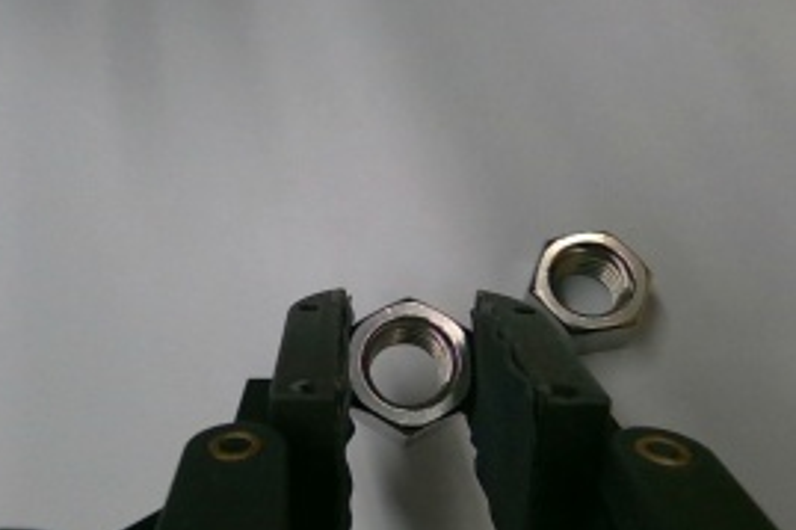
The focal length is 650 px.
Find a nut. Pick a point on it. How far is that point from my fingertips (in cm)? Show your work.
Where the fingertips would meet: at (397, 334), depth ≈ 11.2 cm
Nut: at (593, 256), depth ≈ 12.3 cm
Forward = object depth - fingertip depth = 12.3 - 11.2 = 1.1 cm
Right of the fingertips ≈ 3.8 cm
Down from the fingertips ≈ -1.4 cm
Total distance = √(forward² + right² + down²) = √(1.1² + 3.8² + (-1.4)²) = 4.2 cm
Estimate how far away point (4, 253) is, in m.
0.150
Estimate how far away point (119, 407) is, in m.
0.132
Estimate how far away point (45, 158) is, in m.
0.160
